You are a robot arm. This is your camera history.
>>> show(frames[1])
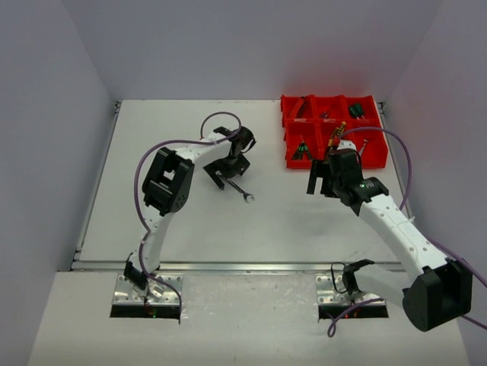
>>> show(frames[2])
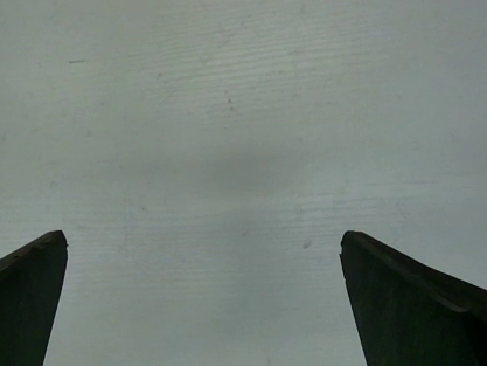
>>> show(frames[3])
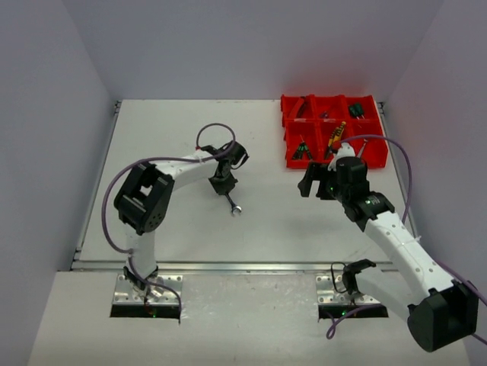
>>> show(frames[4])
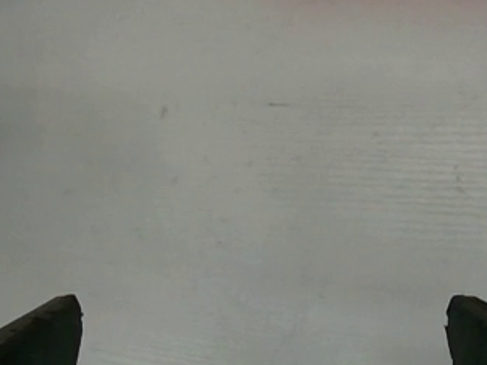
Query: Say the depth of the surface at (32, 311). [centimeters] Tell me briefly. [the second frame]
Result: 11.8 cm, roughly.
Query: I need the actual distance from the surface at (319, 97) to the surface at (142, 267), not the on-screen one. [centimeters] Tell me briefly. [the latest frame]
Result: About 12.8 cm apart.
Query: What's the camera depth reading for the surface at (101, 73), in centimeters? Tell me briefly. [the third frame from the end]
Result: Maybe 27.1 cm.
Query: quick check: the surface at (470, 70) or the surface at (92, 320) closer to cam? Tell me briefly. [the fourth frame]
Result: Going with the surface at (470, 70).
